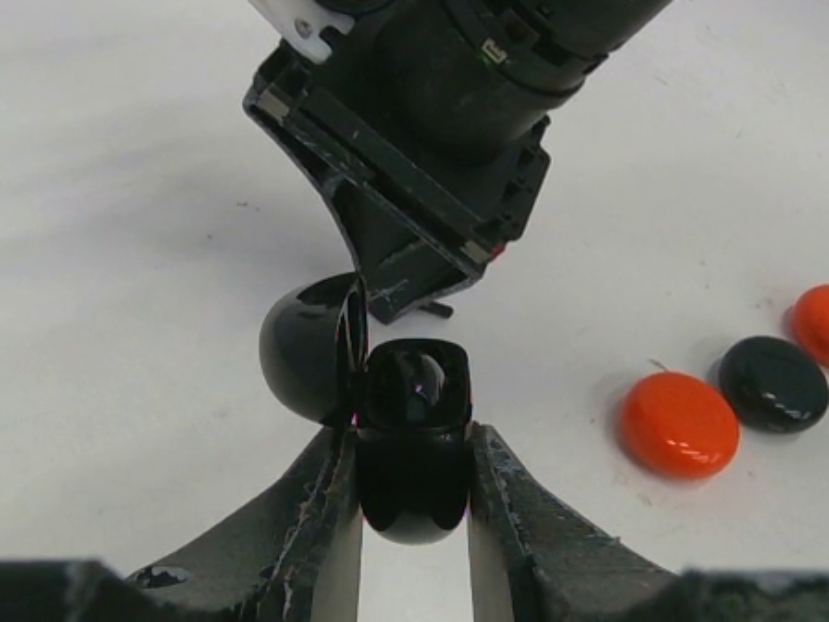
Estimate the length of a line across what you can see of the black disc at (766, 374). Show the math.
Actual span: about 4.8 cm
Endpoints: (742, 339), (804, 428)
Span in pixels = sqrt((804 - 742)^2 + (428 - 339)^2) = 108 px
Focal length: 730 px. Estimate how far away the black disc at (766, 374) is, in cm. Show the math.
Distance from the camera = focal length * actual span / span in pixels = 730 * 4.8 / 108 = 32.4 cm
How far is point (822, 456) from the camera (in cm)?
32.5
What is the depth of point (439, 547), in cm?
26.6
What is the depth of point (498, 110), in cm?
21.7
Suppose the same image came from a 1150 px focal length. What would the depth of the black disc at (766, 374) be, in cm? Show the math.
Distance from the camera = focal length * actual span / span in pixels = 1150 * 4.8 / 108 = 51.1 cm
